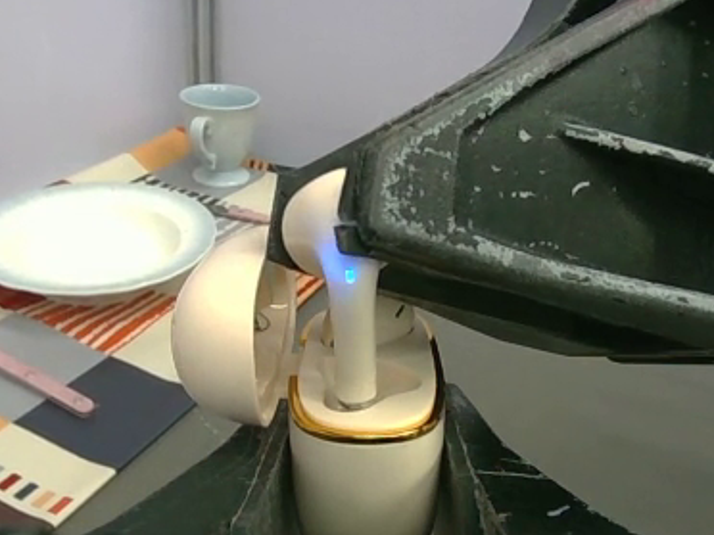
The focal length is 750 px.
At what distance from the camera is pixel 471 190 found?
9.6 cm

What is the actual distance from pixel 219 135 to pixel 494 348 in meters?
0.39

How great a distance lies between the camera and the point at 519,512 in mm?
84

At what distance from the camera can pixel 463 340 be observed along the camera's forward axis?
0.62 metres

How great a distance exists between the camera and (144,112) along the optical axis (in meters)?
0.92

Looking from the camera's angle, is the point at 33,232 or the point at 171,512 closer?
the point at 171,512

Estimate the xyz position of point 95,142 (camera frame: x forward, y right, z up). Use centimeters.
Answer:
(86.0, -29.7, 14.1)

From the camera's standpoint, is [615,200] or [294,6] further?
[294,6]

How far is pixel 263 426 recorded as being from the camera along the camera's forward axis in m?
0.11

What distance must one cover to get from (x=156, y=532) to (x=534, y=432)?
1.588 ft

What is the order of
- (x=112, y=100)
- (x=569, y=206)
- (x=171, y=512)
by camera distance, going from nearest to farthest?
(x=171, y=512) < (x=569, y=206) < (x=112, y=100)

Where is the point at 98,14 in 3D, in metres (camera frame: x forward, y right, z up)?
(0.813, -0.276, 0.270)

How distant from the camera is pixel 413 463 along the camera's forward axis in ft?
0.32

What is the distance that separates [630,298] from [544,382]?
0.50 meters

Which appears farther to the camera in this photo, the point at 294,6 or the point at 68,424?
the point at 294,6

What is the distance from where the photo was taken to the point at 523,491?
9.1 centimetres

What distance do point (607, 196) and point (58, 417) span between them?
469 mm

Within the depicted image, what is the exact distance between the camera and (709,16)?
0.12m

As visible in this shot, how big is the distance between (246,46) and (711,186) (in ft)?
2.90

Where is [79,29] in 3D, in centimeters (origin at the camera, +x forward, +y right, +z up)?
(79.8, -29.1, 24.9)

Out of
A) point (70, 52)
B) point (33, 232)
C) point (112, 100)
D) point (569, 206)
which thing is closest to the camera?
point (569, 206)

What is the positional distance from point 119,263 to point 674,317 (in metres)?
0.60

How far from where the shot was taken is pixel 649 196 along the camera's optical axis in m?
0.11
